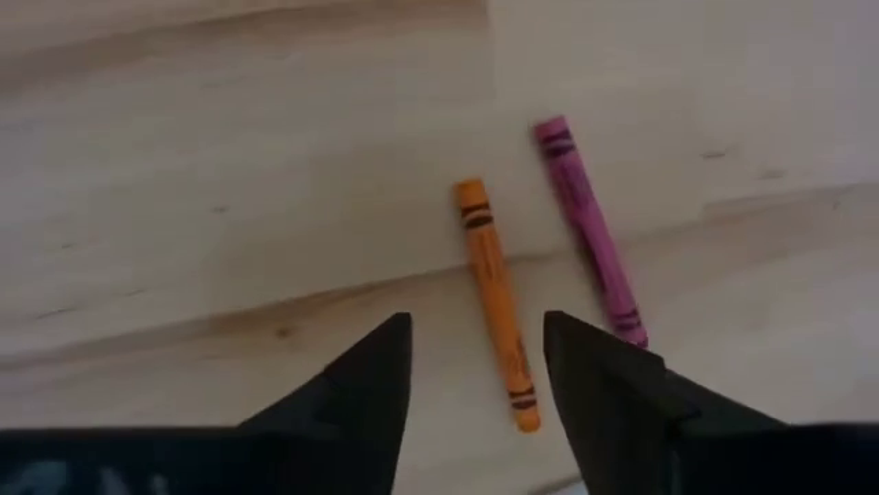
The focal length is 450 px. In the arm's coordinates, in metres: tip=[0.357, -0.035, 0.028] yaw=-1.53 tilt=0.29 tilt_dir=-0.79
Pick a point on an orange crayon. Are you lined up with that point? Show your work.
Orange crayon: pixel (484, 242)
Going straight down, the gripper lands at: (454, 298)
Gap right in the picture ≈ 0.008 m
Gap up in the picture ≈ 0.018 m
Picture right, in the arm's axes = (cos(yaw), sin(yaw)) = (cos(-1.53), sin(-1.53)) = (0.041, -0.999)
Picture up, in the arm's axes = (-sin(yaw), cos(yaw)) = (0.999, 0.041)
Move = gap right * picture right + gap up * picture up = 0.008 * (0.041, -0.999) + 0.018 * (0.999, 0.041) = (0.018, -0.007) m
Target = tip + move = (0.357, -0.035) + (0.018, -0.007) = (0.375, -0.042) m
Distance to move = sqrt(0.018^2 + (-0.007)^2) = 0.019 m
Lined up (within 0.02 m)? 0.019 < 0.02, so yes
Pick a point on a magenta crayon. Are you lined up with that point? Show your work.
Magenta crayon: pixel (574, 194)
Going straight down, the gripper lands at: (454, 298)
Gap right in the picture ≈ 0.035 m
Gap up in the picture ≈ 0.032 m
Picture right, in the arm's axes = (cos(yaw), sin(yaw)) = (cos(-1.53), sin(-1.53)) = (0.041, -0.999)
Picture up, in the arm's axes = (-sin(yaw), cos(yaw)) = (0.999, 0.041)
Move = gap right * picture right + gap up * picture up = 0.035 * (0.041, -0.999) + 0.032 * (0.999, 0.041) = (0.033, -0.034) m
Target = tip + move = (0.357, -0.035) + (0.033, -0.034) = (0.390, -0.069) m
Distance to move = sqrt(0.033^2 + (-0.034)^2) = 0.047 m
Lined up (within 0.02 m)? 0.047 >= 0.02, so no
